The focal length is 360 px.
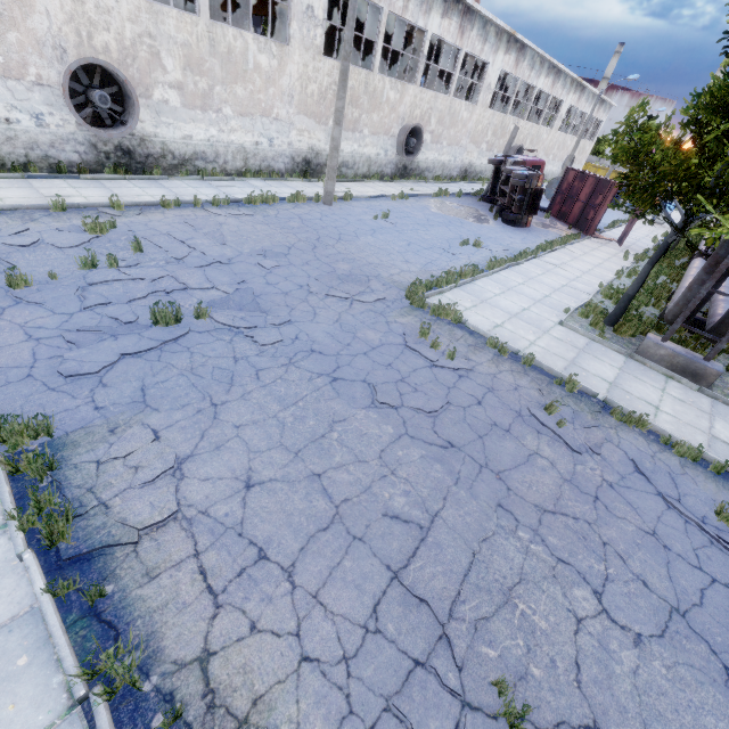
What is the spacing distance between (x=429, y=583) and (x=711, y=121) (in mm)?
12059

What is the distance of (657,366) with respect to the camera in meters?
9.60

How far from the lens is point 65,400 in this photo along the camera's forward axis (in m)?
5.20

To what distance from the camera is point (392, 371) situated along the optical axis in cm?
730

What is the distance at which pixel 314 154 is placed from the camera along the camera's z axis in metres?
20.1

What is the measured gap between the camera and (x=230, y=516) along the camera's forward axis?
171 inches

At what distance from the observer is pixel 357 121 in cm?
2095

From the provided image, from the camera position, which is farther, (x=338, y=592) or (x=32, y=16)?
(x=32, y=16)

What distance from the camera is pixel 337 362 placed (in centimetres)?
719

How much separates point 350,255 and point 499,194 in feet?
55.8

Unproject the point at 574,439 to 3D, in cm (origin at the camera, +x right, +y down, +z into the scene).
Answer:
(389, 138, 674)

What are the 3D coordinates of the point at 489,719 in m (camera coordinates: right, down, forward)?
(1.13, 3.22, 3.31)

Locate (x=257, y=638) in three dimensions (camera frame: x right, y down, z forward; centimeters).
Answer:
(-101, 260, 345)

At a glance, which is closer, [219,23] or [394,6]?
[219,23]

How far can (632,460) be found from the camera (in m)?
6.53

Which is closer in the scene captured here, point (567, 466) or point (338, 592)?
point (338, 592)

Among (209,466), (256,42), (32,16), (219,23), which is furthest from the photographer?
(256,42)

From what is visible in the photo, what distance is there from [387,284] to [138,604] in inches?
359

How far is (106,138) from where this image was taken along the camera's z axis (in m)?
13.4

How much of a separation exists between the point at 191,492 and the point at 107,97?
48.2 feet

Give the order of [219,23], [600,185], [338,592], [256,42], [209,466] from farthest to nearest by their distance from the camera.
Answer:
1. [600,185]
2. [256,42]
3. [219,23]
4. [209,466]
5. [338,592]

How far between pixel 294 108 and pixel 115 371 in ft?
57.4

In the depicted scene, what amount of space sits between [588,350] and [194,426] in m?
9.76
